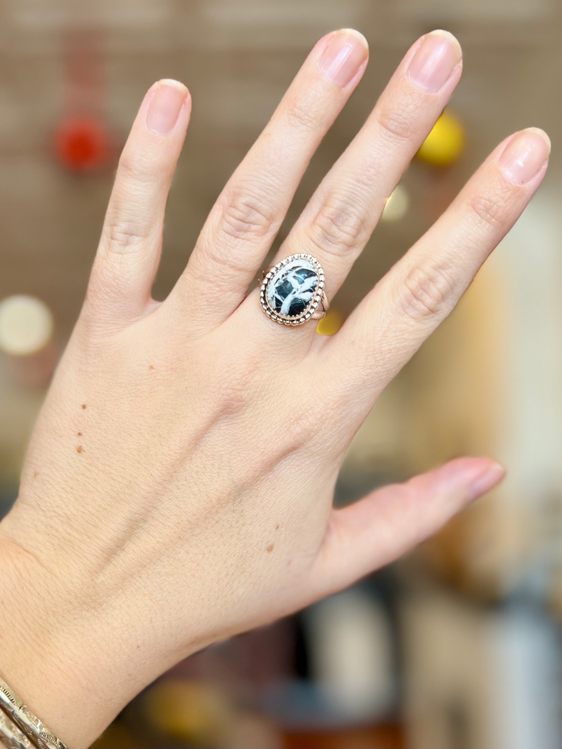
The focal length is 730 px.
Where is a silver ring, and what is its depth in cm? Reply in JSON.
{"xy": [294, 291], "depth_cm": 19.2}
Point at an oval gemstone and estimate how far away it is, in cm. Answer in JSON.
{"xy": [292, 288], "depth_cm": 19.2}
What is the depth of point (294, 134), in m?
0.193
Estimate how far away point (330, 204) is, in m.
0.197
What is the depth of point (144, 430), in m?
0.199
